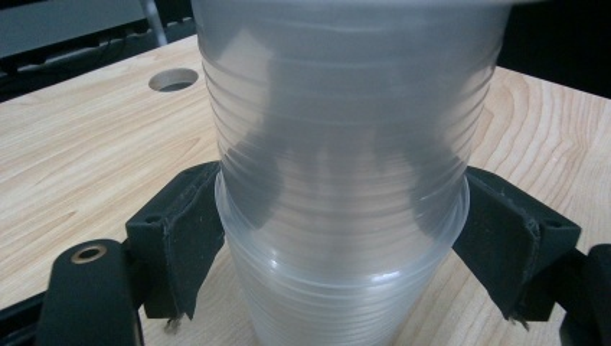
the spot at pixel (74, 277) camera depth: 2 in.
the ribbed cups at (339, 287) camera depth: 3 in.
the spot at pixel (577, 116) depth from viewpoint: 11 in.
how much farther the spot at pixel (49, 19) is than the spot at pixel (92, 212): 40 in.
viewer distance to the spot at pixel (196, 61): 14 in.
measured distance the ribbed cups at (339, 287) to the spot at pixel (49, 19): 65 in.
